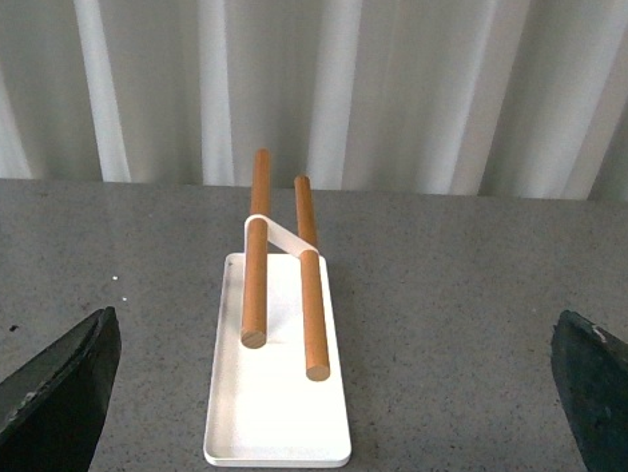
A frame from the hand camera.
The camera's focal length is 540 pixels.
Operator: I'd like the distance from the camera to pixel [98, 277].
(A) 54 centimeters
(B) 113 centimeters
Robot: (A) 54 centimeters
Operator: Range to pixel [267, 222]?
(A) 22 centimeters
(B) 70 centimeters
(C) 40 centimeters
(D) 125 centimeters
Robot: (C) 40 centimeters
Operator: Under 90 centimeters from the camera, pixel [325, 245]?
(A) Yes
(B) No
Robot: (A) Yes
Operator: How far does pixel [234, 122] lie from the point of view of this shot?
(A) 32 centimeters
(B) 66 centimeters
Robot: (B) 66 centimeters
